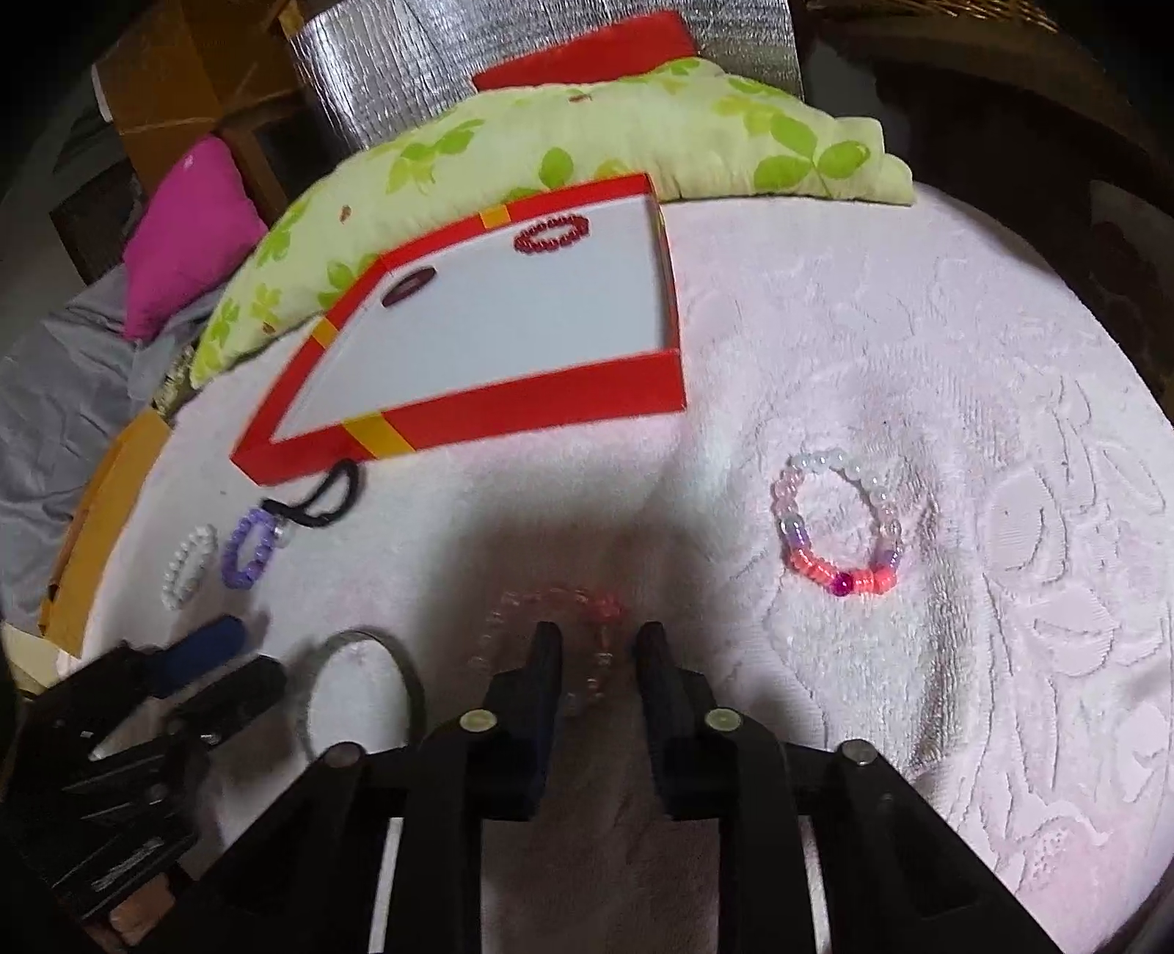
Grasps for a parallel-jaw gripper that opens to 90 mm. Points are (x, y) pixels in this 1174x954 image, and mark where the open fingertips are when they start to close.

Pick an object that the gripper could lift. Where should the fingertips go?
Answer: [[274, 534], [296, 492]]

